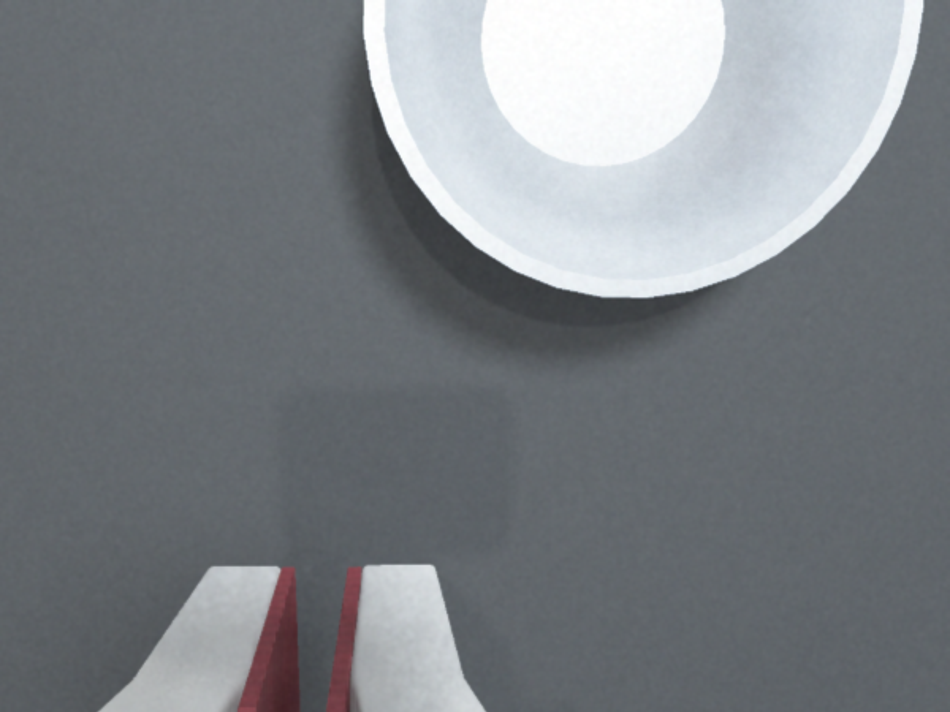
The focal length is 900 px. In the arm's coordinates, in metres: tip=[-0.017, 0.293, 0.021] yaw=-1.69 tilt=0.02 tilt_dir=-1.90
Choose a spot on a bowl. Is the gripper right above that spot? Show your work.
Bowl: pixel (637, 125)
Going straight down, the gripper lands at: (358, 417)
Gap right in the image ≈ 0.056 m
Gap up in the image ≈ 0.061 m
Image right, in the arm's axes = (cos(yaw), sin(yaw)) = (cos(-1.69), sin(-1.69)) = (-0.119, -0.993)
Image up, in the arm's axes = (-sin(yaw), cos(yaw)) = (0.993, -0.119)
Move = gap right × image right + gap up × image up = 0.056 × (-0.119, -0.993) + 0.061 × (0.993, -0.119) = (0.054, -0.063) m
New position = tip + move = (-0.017, 0.293) + (0.054, -0.063) = (0.037, 0.230) m
Distance to move = √(0.054² + (-0.063)²) = 0.083 m
Lined up (within 0.02 m)? 0.083 ≥ 0.02, so no
